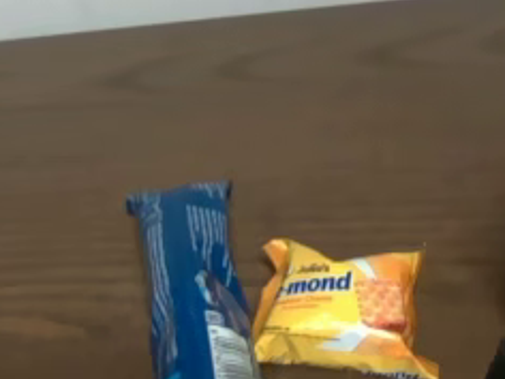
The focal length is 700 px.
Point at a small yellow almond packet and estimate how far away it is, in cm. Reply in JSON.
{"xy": [334, 313], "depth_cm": 27.7}
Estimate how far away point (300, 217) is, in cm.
37.1
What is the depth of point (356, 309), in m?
0.277
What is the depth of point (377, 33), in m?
0.548
